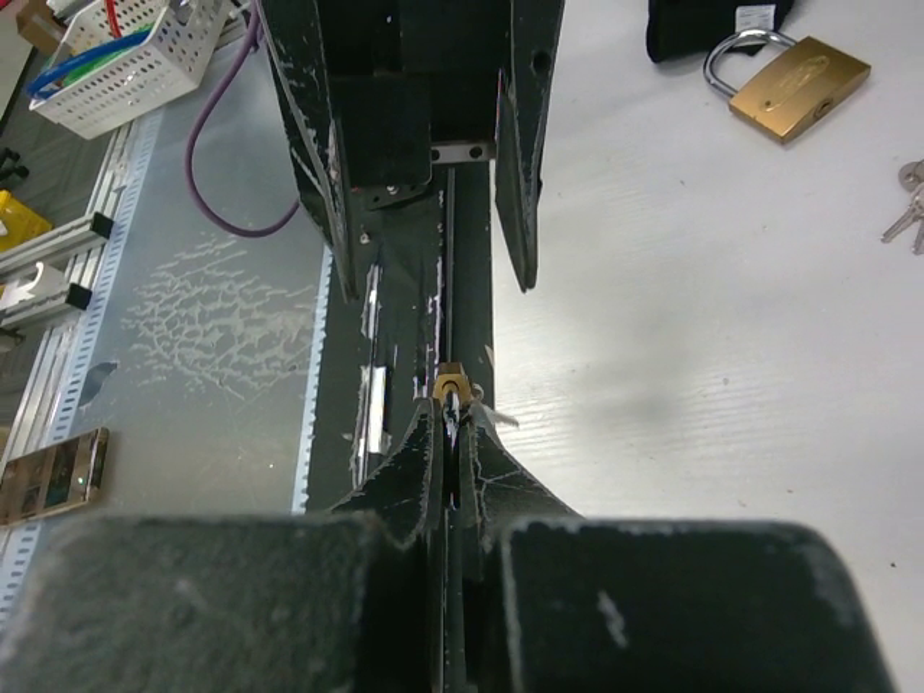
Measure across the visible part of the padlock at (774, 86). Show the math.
Actual span ≈ 6.8 cm
Opposite edges: (752, 122), (805, 38)
Apparent span = √((805 − 752)² + (122 − 38)²) = 99 px
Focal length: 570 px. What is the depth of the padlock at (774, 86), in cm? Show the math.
Depth = focal length × actual span ÷ apparent span = 570 × 6.8 ÷ 99 = 39.2 cm
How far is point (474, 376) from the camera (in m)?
0.417
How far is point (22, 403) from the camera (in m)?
0.686
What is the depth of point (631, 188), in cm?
41.4
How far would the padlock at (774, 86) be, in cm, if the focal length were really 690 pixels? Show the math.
Depth = focal length × actual span ÷ apparent span = 690 × 6.8 ÷ 99 = 47.4 cm
